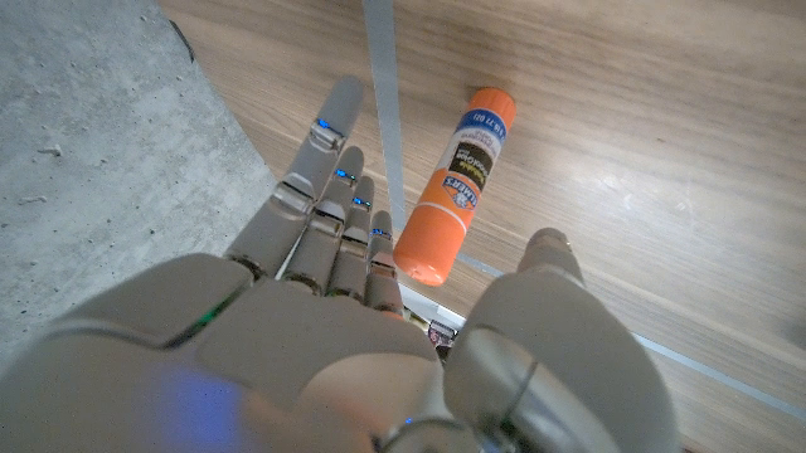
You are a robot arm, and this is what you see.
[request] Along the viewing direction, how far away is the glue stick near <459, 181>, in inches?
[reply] I'd estimate 5.0 in.
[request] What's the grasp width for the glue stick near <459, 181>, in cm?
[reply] Roughly 2.4 cm.
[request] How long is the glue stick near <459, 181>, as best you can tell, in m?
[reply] around 0.103 m
